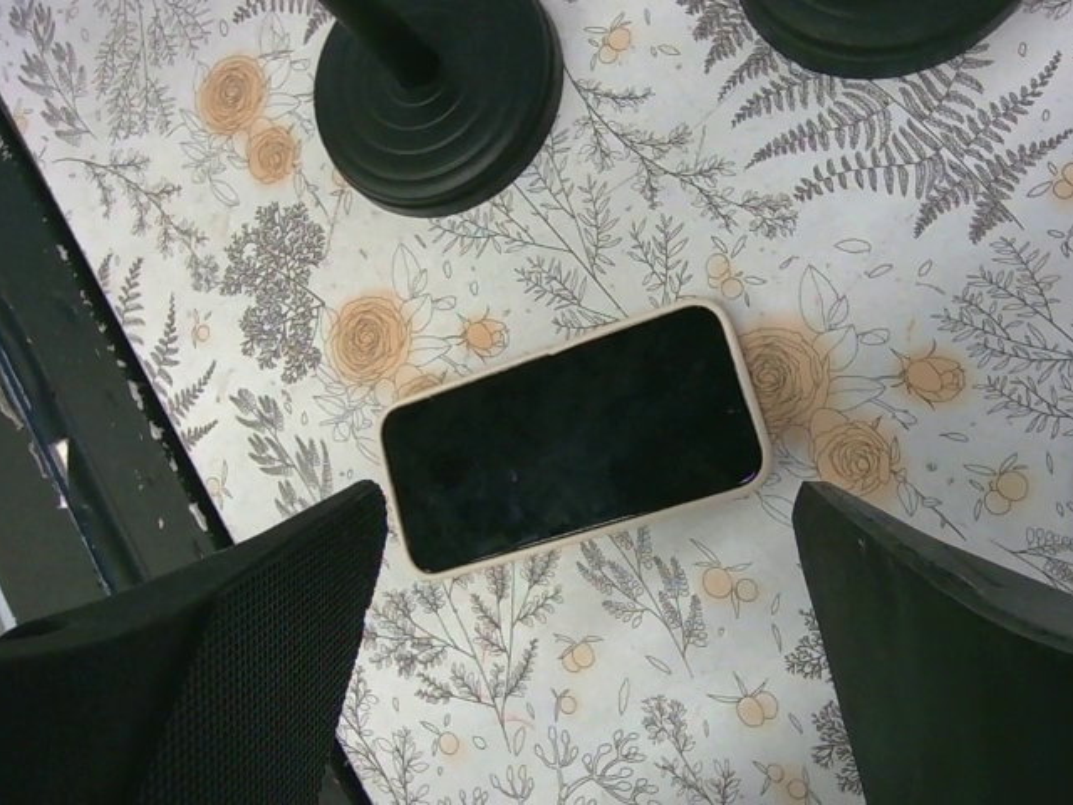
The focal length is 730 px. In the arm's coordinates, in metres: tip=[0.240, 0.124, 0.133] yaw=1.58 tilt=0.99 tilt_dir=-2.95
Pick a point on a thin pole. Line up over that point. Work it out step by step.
Thin pole: pixel (393, 51)
Spot straight below the gripper: (684, 490)
Error right in the image ≈ -0.104 m
Error up in the image ≈ 0.168 m
Image right, in the arm's axes = (cos(yaw), sin(yaw)) = (cos(1.58), sin(1.58)) = (-0.009, 1.000)
Image up, in the arm's axes = (-sin(yaw), cos(yaw)) = (-1.000, -0.009)
Move = error right × image right + error up × image up = -0.104 × (-0.009, 1.000) + 0.168 × (-1.000, -0.009) = (-0.167, -0.106) m
Goal = tip + move = (0.240, 0.124) + (-0.167, -0.106) = (0.073, 0.018) m
Length of the move = √((-0.167)² + (-0.106)²) = 0.198 m
Lined up before the move (within 0.02 m)? 0.198 ≥ 0.02, so no
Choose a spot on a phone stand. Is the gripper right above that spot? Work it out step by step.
Phone stand: pixel (438, 91)
Spot straight below the gripper: (684, 490)
Error right in the image ≈ -0.098 m
Error up in the image ≈ 0.163 m
Image right, in the arm's axes = (cos(yaw), sin(yaw)) = (cos(1.58), sin(1.58)) = (-0.009, 1.000)
Image up, in the arm's axes = (-sin(yaw), cos(yaw)) = (-1.000, -0.009)
Move = error right × image right + error up × image up = -0.098 × (-0.009, 1.000) + 0.163 × (-1.000, -0.009) = (-0.162, -0.099) m
Goal = tip + move = (0.240, 0.124) + (-0.162, -0.099) = (0.078, 0.025) m
Length of the move = √((-0.162)² + (-0.099)²) = 0.190 m
Lined up (within 0.02 m)? 0.190 ≥ 0.02, so no
